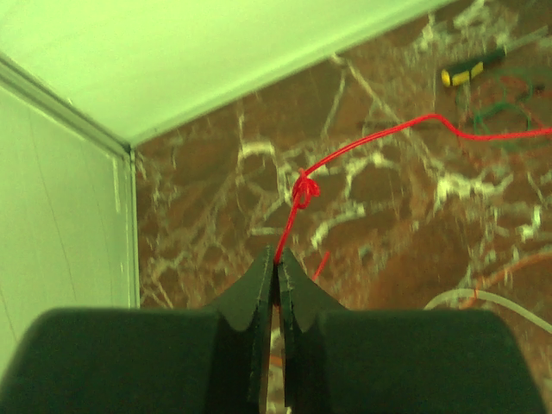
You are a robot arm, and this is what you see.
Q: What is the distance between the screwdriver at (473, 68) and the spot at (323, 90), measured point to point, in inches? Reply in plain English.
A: Straight line: 8.2 inches.
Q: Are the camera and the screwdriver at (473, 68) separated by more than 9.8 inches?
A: Yes.
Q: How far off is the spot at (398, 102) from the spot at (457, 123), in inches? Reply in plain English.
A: Looks like 3.4 inches.
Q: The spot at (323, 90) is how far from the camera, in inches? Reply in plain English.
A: About 21.0 inches.
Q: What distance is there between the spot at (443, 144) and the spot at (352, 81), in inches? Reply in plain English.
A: 6.8 inches or so.
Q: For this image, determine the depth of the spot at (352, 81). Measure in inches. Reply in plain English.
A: Roughly 20.5 inches.
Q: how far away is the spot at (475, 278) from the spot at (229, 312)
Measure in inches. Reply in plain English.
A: ~14.9 inches
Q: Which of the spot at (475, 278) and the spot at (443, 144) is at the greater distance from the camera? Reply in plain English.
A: The spot at (443, 144), it's more distant.
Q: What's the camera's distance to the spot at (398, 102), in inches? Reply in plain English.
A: Maybe 18.9 inches.
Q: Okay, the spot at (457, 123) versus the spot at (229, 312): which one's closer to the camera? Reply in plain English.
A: The spot at (229, 312) is in front.
